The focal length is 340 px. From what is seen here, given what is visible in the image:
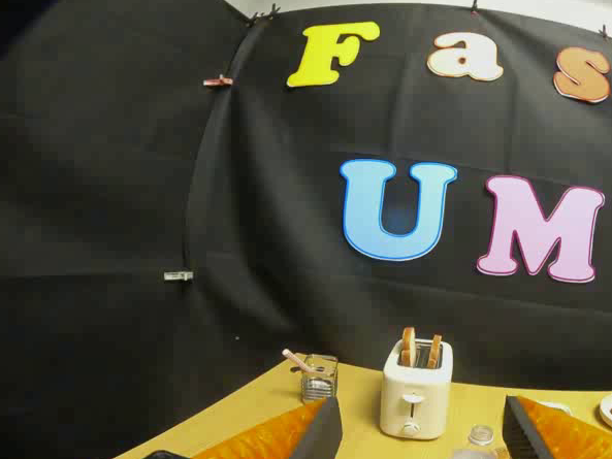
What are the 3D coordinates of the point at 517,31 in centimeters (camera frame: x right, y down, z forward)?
(65.6, -88.2, 86.3)

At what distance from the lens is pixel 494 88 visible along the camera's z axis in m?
0.863

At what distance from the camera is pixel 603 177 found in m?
0.705

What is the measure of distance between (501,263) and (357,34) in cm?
104.5

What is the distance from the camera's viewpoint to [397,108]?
3.140 feet

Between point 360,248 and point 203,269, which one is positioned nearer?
point 360,248

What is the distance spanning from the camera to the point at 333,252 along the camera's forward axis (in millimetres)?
962

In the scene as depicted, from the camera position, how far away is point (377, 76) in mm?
998

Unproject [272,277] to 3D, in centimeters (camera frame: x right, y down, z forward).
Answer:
(-10.4, 16.2, 101.5)

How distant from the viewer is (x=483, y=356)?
78.7cm

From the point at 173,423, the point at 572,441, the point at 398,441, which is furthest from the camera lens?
the point at 173,423

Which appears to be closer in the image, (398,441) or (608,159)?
(398,441)

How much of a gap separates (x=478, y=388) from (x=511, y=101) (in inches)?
38.44

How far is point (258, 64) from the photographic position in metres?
1.097

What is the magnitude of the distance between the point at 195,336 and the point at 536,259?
107.7cm

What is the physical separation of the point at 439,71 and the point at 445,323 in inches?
35.93

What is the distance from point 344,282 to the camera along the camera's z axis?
0.941 meters

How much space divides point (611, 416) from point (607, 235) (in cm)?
59.9

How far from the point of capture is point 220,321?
1049mm

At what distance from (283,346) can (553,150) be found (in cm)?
107.4

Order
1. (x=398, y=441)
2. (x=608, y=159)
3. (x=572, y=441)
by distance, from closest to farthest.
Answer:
(x=572, y=441) < (x=398, y=441) < (x=608, y=159)

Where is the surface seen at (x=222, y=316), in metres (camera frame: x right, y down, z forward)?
(-0.286, 0.302, 1.047)

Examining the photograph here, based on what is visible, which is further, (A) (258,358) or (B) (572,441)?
(A) (258,358)
